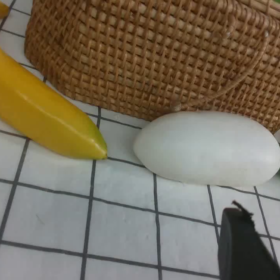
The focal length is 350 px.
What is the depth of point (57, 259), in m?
0.20
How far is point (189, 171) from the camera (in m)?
0.26
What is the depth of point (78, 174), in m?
0.25
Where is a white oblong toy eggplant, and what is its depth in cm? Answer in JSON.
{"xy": [208, 147], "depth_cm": 26.3}
